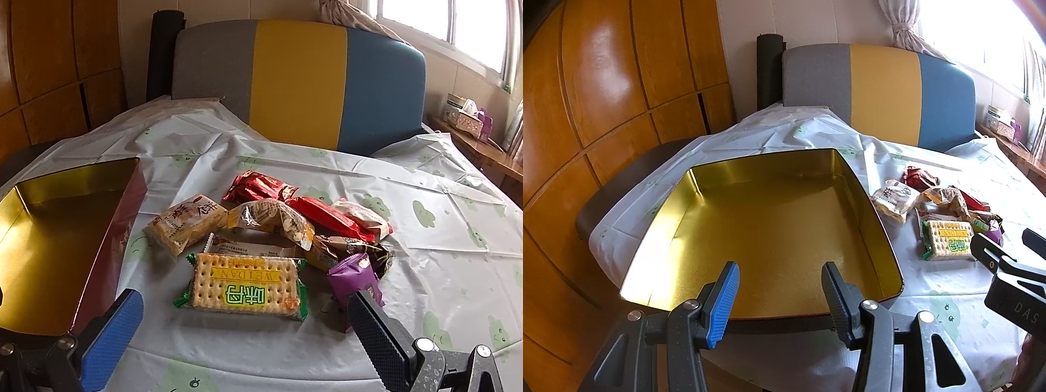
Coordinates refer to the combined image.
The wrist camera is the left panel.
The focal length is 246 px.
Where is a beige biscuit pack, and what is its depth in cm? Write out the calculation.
Location: (183, 224)
Endpoints: (156, 242), (217, 203)
Apparent span = sqrt((217 - 156)^2 + (242 - 203)^2) = 72 px
Real span ≈ 8.1 cm
Depth = focal length * real span / apparent span = 246 * 8.1 / 72 = 27.7 cm
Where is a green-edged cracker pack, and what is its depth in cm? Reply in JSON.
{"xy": [243, 287], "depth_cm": 19.7}
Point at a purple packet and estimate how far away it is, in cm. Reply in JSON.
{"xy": [355, 279], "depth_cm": 18.6}
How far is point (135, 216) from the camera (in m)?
0.284
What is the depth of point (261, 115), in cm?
94.4
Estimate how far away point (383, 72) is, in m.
0.742
